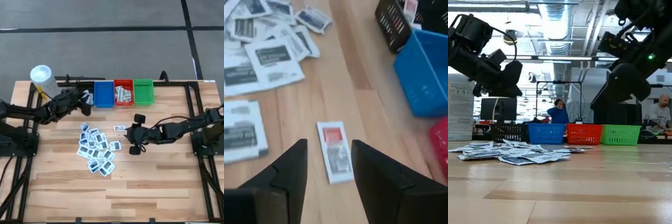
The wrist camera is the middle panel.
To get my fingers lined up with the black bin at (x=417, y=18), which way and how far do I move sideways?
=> right 19 centimeters
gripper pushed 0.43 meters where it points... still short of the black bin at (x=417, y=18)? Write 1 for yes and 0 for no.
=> 0
